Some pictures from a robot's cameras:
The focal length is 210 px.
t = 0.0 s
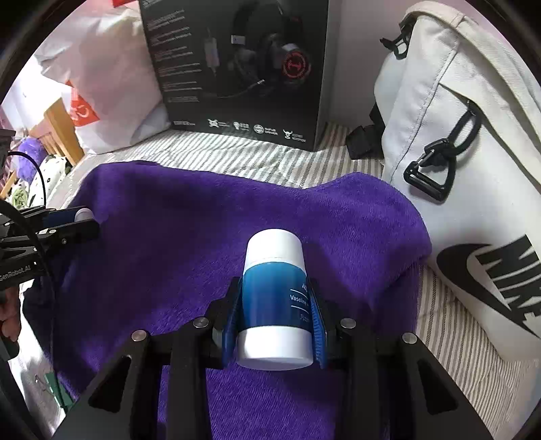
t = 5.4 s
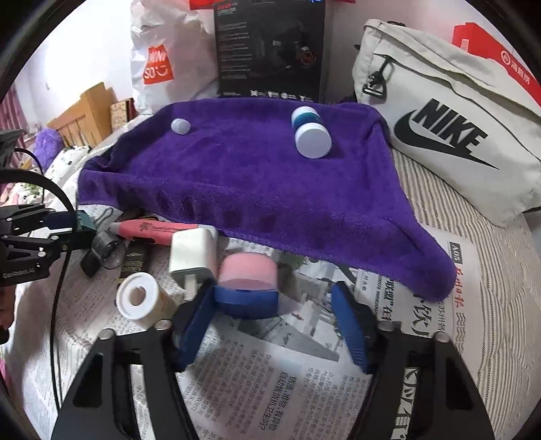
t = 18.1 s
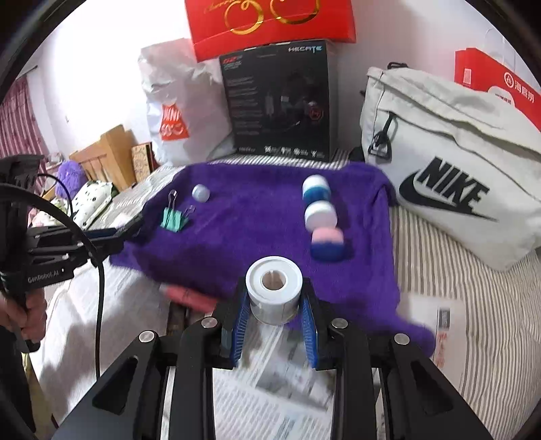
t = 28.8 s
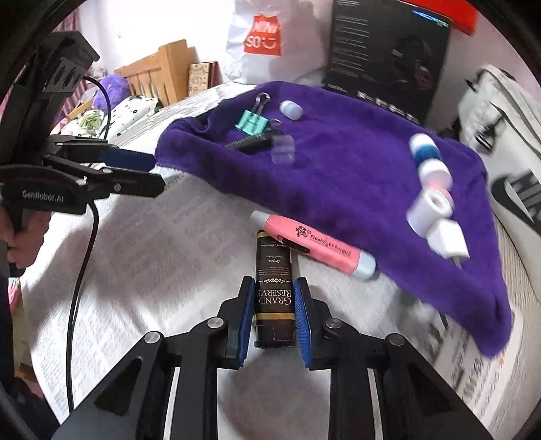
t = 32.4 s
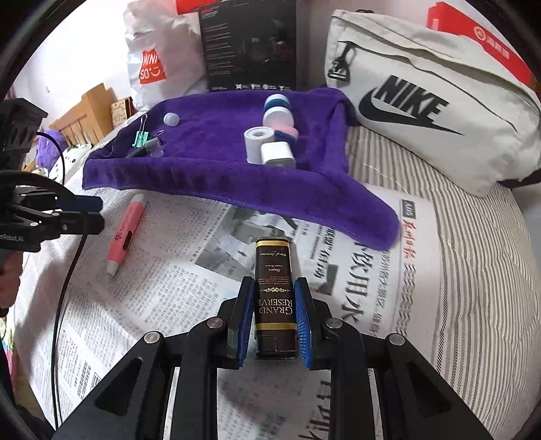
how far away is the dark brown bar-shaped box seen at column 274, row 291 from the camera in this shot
about 11.4 cm

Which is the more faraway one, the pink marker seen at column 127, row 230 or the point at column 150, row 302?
the pink marker seen at column 127, row 230

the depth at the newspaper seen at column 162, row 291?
about 12.7 cm

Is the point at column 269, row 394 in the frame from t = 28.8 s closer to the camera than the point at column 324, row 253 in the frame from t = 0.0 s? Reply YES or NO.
YES

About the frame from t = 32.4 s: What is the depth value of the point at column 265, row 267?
about 12.4 cm

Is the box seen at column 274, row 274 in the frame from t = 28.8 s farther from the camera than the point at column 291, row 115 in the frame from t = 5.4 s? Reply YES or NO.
NO

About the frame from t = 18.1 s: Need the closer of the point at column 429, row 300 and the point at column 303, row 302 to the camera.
the point at column 303, row 302

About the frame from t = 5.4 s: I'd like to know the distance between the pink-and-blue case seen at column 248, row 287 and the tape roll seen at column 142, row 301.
about 6.1 cm

